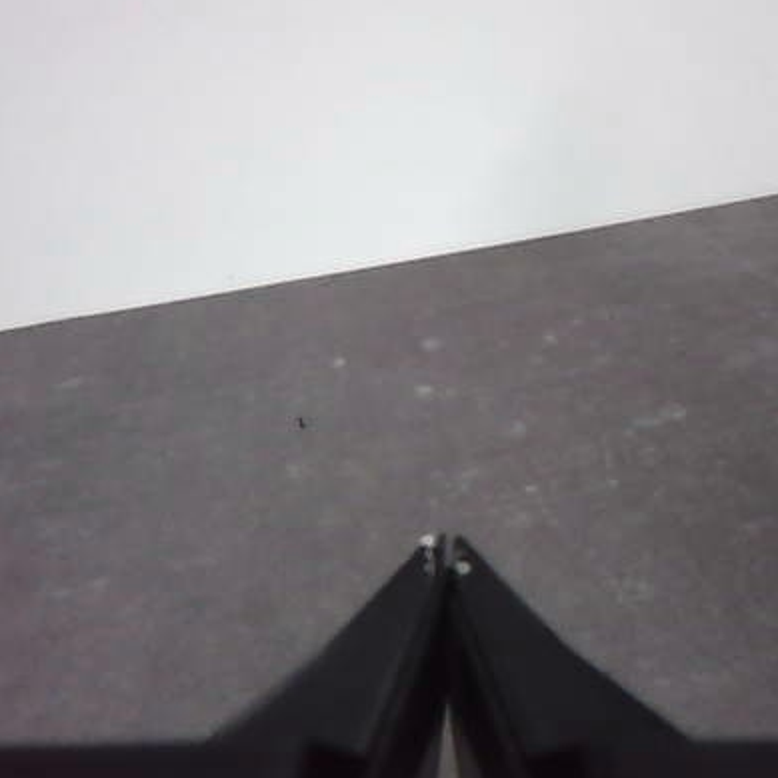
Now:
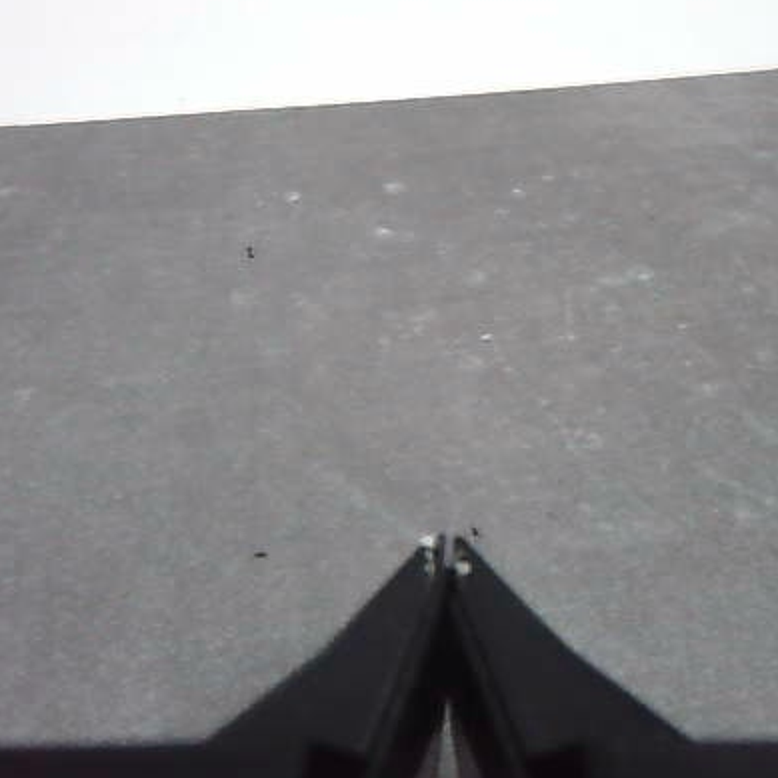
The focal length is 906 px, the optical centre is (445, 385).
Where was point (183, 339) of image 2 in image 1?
[243, 515]
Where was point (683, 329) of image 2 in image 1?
[721, 466]
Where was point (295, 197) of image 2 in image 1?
[340, 362]
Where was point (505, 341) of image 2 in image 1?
[548, 492]
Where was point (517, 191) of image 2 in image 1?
[549, 337]
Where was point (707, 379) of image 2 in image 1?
[749, 517]
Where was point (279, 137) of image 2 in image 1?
[321, 304]
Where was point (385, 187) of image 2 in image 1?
[424, 344]
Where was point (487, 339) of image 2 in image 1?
[531, 491]
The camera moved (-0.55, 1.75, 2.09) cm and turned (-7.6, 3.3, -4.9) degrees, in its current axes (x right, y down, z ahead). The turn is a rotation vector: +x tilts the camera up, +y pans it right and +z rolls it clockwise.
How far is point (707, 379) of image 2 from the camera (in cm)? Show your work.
In image 1: (749, 517)
Lens distortion: small
Corrected for the turn = (749, 517) rotated by (7.6, -3.3, 4.9) degrees = (682, 417)
Disparity in y = 417 − 379 = 38 px
Pixels from centre = 417 − 385 = 32 px
Depth = (focal length × move down − pixels from centre × move ahead) / disparity = (906 × 1.75 − 32 × 2.09) / 38 = (1585.5 − 66.88) / 38 = 1518.62 / 38 = 40.0 cm
